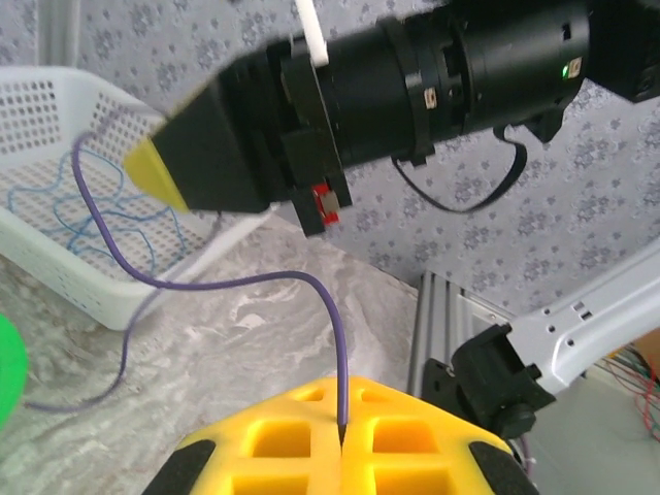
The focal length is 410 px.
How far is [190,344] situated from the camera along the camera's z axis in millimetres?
412

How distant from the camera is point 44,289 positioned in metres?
0.391

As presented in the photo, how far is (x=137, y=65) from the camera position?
665 mm

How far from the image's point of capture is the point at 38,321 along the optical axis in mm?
365

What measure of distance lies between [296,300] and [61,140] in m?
0.387

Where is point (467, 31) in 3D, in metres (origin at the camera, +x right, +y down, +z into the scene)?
(0.051, -0.083, 0.154)

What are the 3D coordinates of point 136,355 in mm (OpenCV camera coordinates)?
(-187, 101, 379)

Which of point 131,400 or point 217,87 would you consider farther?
point 131,400

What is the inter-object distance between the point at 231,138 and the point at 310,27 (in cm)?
5.1

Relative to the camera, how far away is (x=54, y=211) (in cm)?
46.1

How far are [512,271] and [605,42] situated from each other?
0.576m

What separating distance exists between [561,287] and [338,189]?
656 millimetres

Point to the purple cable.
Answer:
[207,284]

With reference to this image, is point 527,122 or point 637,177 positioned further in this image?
point 637,177

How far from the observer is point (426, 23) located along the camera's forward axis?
0.160m

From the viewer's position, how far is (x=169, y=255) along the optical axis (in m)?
0.486

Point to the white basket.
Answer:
[62, 270]

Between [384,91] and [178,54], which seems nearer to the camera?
[384,91]

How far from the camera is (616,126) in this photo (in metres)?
0.548
